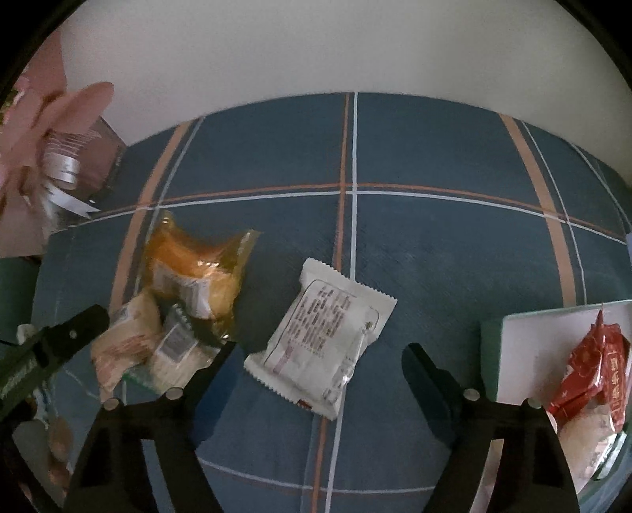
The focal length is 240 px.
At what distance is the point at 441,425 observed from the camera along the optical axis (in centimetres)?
6.3

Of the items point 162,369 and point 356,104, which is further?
point 356,104

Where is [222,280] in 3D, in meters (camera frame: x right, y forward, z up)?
(-0.060, 0.139, -0.002)

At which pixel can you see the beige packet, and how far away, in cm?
[126,343], 13.2 cm

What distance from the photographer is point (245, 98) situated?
238 mm

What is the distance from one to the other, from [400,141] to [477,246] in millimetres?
121

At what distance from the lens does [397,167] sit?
7.32 inches

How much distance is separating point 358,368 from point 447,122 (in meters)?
0.260

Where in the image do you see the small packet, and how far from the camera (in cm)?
(173, 351), 12.8 cm

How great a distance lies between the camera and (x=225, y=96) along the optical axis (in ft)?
0.764

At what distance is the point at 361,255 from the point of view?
0.168 m

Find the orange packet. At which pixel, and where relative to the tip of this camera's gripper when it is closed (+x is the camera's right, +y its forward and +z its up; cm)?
(194, 272), offset (-7.6, 0.1, 3.9)

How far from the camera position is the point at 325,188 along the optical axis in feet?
0.616

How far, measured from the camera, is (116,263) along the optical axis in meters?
0.201

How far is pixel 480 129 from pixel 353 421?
313 mm

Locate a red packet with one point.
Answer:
(593, 374)

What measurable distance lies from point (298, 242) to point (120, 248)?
0.215m

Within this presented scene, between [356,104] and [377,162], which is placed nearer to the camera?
[377,162]

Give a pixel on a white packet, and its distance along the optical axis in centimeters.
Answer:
(324, 339), 13.8 centimeters

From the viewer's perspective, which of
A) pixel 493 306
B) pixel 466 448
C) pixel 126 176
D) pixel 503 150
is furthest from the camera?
pixel 126 176

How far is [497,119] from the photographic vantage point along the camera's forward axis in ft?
0.644

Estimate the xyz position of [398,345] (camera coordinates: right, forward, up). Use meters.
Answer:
(0.051, 0.147, -0.044)
